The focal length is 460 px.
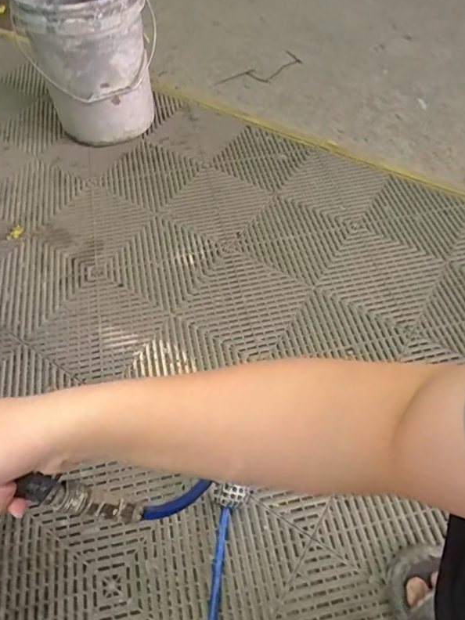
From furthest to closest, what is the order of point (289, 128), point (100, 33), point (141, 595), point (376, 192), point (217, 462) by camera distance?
point (289, 128)
point (376, 192)
point (100, 33)
point (141, 595)
point (217, 462)

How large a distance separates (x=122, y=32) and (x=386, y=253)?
784mm

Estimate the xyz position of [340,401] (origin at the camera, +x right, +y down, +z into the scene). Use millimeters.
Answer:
(75, 63, 324)

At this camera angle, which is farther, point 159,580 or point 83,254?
point 83,254

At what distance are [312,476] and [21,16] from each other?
43.14 inches

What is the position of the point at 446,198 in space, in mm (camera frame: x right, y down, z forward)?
(515, -269, 1115)

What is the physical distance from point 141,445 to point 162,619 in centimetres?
46.2

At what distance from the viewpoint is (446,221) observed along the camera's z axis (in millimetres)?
1054

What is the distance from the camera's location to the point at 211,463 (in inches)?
13.17

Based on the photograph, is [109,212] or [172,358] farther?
[109,212]

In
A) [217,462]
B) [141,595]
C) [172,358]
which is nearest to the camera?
[217,462]

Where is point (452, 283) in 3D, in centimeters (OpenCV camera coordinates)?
(45.1, -5.5, 95.9)

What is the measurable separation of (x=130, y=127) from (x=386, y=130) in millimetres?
767

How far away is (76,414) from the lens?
1.042ft

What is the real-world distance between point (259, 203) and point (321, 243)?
0.20 metres

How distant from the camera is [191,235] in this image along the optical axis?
1076 millimetres

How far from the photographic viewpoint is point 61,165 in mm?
1217

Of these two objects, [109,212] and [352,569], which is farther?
[109,212]

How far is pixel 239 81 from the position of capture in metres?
1.51

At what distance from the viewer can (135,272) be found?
101.5 cm

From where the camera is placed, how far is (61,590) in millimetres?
671

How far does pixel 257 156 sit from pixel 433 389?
3.466 ft

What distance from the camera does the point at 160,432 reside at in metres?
0.33
